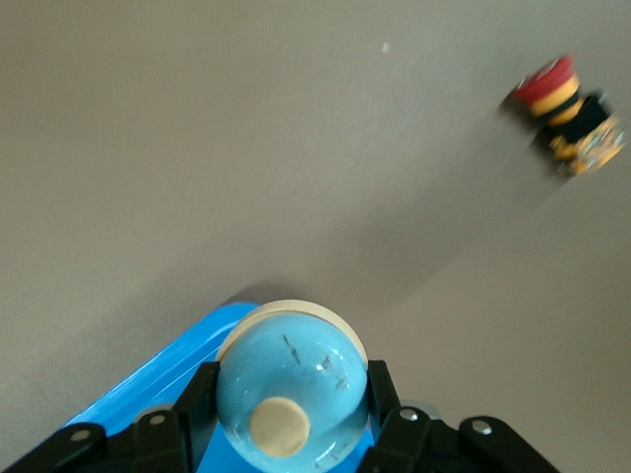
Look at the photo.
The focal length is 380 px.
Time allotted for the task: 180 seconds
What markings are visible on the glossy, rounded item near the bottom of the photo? It has a few small dark streaks or scuffs.
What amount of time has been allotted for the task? 180 seconds
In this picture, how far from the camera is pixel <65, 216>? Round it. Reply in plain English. I'd say 27 cm.
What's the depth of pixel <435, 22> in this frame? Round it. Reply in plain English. Looks like 28 cm.
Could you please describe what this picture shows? A black gripper is positioned around a rounded, glossy light blue object with cream details, above a bright blue item on a plain greyish surface, while a red, yellow and black push-button component lies farther away.
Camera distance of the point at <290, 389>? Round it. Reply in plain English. It's roughly 12 cm from the lens.
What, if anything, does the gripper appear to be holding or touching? It appears to be holding a rounded, light blue object with cream details.
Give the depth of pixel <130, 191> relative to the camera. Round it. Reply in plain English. Maybe 27 cm.
